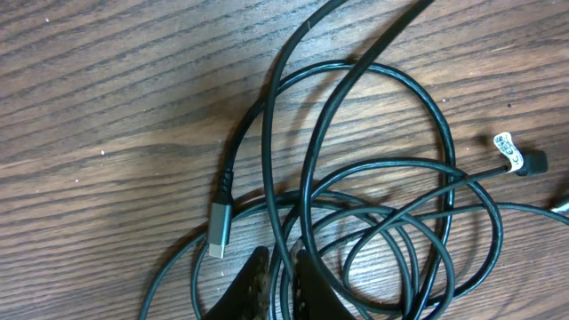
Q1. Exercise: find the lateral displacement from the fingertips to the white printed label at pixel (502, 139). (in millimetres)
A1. 108mm right

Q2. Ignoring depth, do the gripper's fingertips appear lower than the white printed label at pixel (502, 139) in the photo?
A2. yes

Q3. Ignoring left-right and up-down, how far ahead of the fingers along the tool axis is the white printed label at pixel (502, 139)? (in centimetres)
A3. about 6.1cm

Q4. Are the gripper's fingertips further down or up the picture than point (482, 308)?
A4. up

